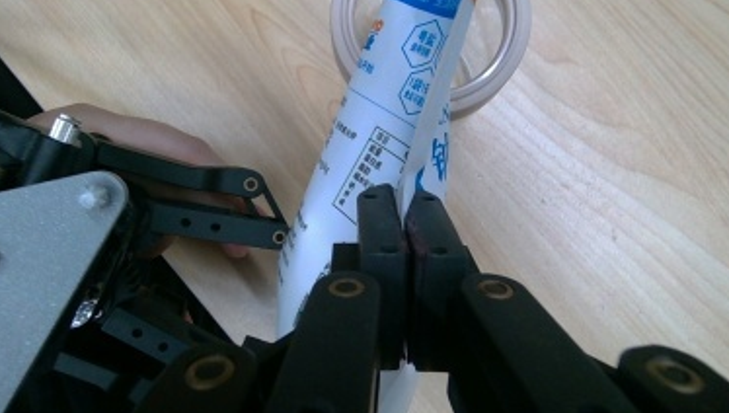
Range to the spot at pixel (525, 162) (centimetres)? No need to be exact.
26
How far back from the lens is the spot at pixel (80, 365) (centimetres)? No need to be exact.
14
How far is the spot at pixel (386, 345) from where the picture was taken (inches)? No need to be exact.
3
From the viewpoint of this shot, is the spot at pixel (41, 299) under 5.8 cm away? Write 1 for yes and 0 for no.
0
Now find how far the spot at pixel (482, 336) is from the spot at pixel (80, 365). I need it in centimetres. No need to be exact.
14
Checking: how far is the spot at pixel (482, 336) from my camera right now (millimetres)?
64
